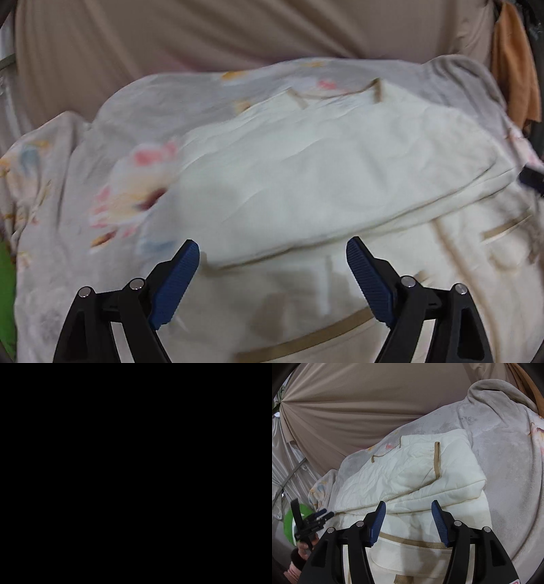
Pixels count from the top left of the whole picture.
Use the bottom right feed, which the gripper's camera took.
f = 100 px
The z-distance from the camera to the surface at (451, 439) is 21 cm.
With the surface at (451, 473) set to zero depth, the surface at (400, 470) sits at 6 cm.
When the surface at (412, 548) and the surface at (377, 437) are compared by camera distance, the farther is the surface at (377, 437).
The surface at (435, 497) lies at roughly 15 cm from the camera.
